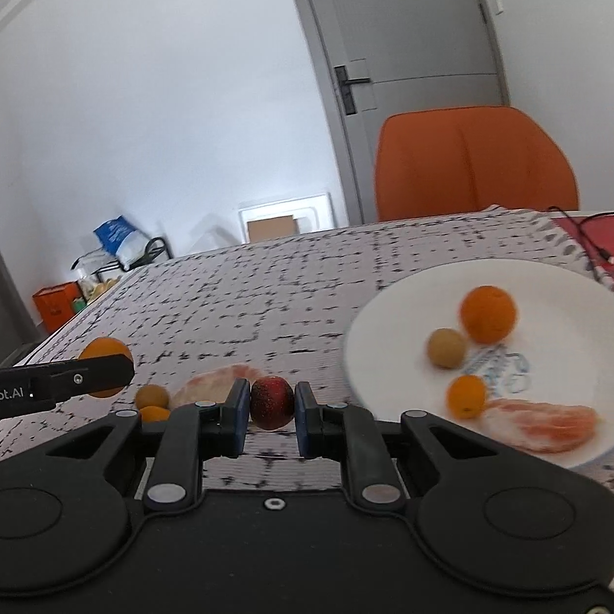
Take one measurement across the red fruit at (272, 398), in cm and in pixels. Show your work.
Actual size ≈ 2.0 cm
Endpoints: (272, 376), (272, 430)
Apparent size = 430 - 376 = 54 px
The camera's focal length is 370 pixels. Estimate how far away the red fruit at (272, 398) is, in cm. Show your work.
Distance = focal length * actual size / apparent size = 370 * 2.0 / 54 = 13.7 cm
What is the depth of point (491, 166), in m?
0.653
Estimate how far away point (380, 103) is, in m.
1.414
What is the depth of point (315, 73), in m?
1.413
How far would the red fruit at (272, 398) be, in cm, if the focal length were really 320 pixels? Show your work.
Distance = focal length * actual size / apparent size = 320 * 2.0 / 54 = 11.9 cm
